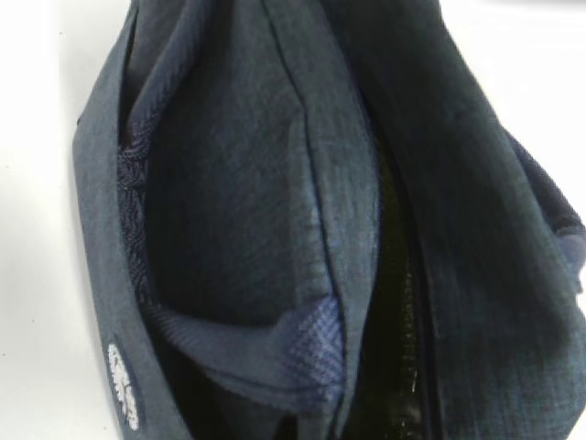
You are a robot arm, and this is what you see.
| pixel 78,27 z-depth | 26.5 centimetres |
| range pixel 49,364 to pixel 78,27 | 18.9 centimetres |
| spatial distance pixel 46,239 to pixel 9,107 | 7.4 centimetres |
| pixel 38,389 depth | 23.4 centimetres |
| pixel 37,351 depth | 23.6 centimetres |
